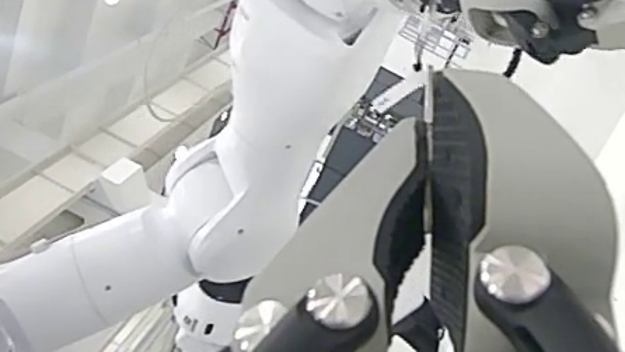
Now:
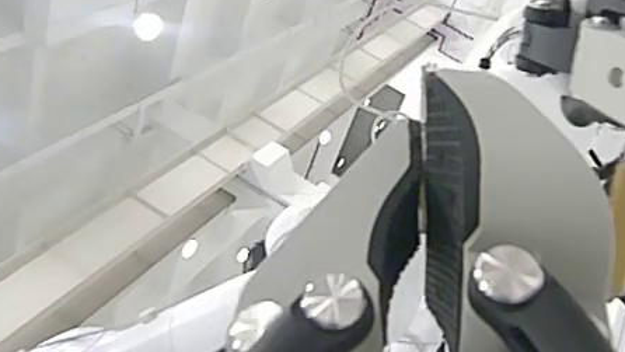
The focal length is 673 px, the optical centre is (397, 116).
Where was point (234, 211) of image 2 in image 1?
[84, 228]
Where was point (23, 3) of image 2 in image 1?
out of view
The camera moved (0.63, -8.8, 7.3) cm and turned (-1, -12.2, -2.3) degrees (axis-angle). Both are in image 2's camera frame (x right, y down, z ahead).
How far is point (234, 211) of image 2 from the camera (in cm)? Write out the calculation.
Same point in image 1: (84, 228)
Lens distortion: too large to triangulate
Estimated depth ≈ 660.6 cm
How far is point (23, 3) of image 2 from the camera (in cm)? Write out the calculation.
Same point in image 1: out of view, so can't triangulate
Estimated depth ≈ 413.6 cm
